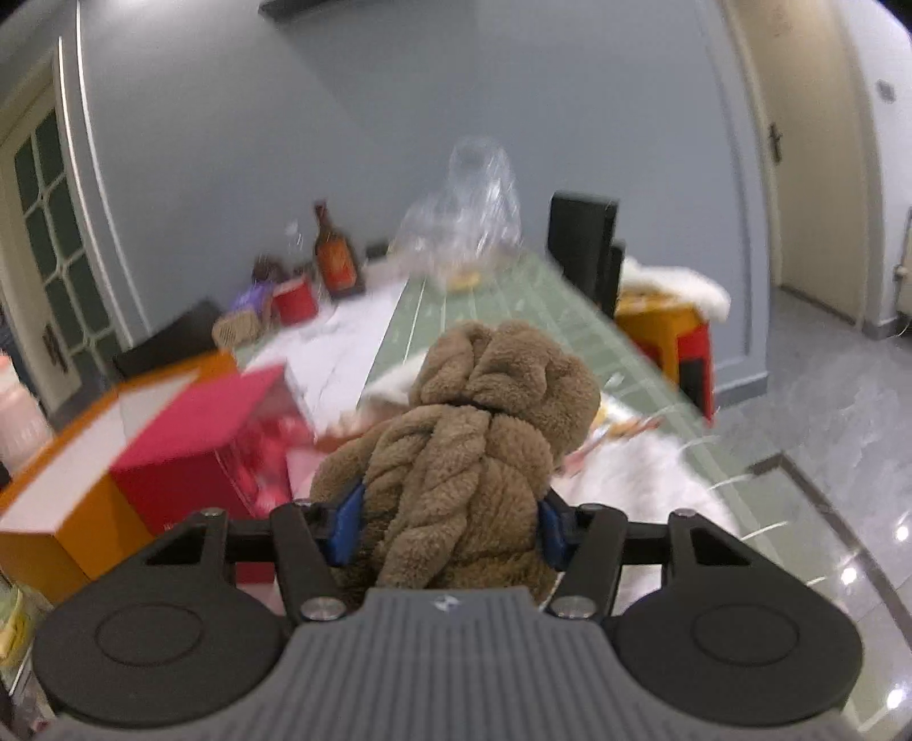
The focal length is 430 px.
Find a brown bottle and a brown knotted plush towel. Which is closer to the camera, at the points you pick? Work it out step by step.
Brown bottle: at (334, 256), depth: about 95.7 cm
Brown knotted plush towel: at (454, 474), depth: about 11.5 cm
Depths: 11.5 < 95.7
Closer to the camera: brown knotted plush towel
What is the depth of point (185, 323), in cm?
91.8
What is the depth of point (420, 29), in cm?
85.0
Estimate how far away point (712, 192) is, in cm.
104.9
